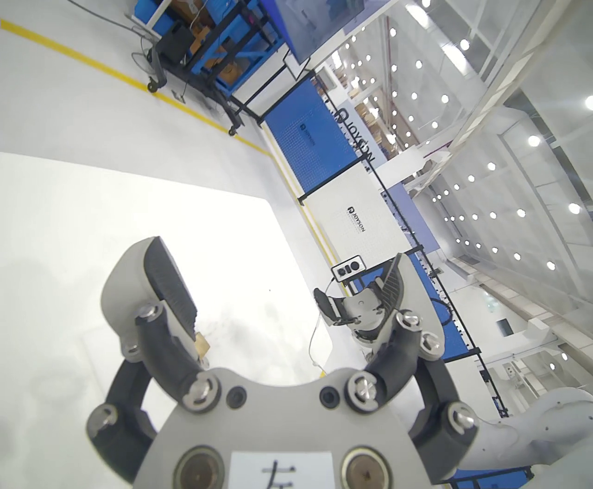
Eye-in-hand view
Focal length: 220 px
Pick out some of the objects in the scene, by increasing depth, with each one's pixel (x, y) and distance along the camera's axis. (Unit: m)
- large monitor: [305, 25], 1.903 m
- cardboard box: [188, 9], 2.032 m
- blue partition panel: [370, 6], 2.373 m
- blue metal rack: [260, 46], 2.438 m
- white partition panel: [354, 216], 3.033 m
- blue partition panel: [315, 147], 3.177 m
- white partition panel: [397, 168], 4.803 m

